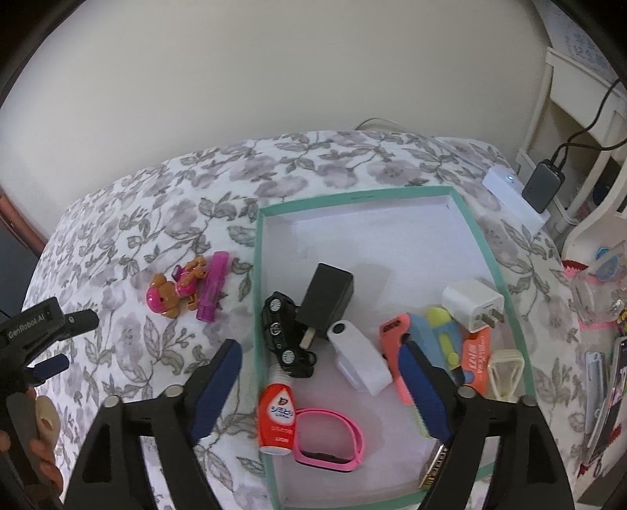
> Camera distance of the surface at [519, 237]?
Approximately 23.4 centimeters.
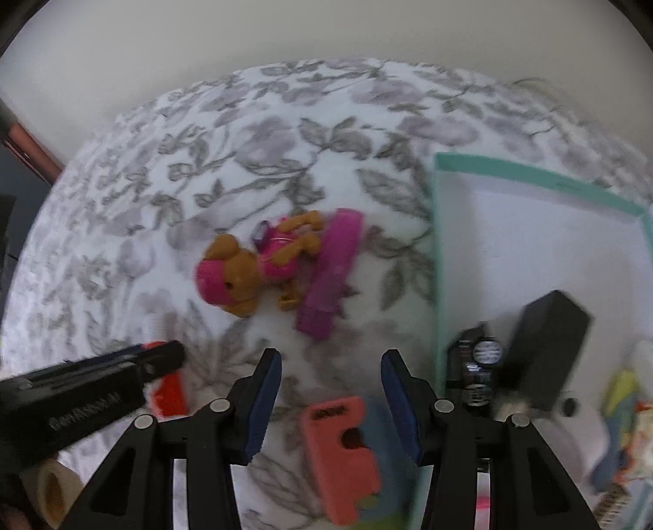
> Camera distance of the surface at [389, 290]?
Approximately 14.9 centimeters.
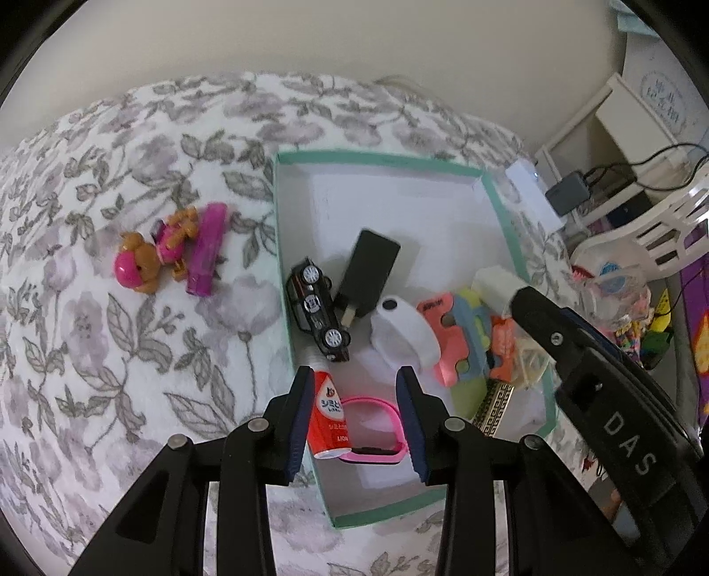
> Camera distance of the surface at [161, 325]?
Approximately 17.1 centimeters.
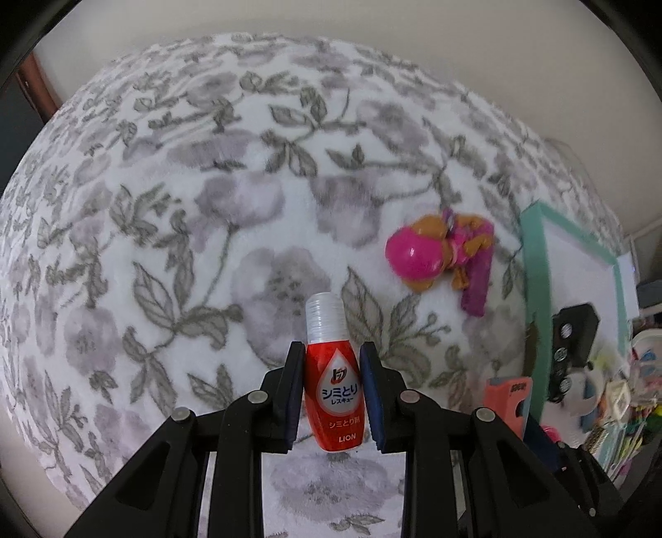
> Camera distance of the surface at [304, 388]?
Approximately 10.9 centimeters.
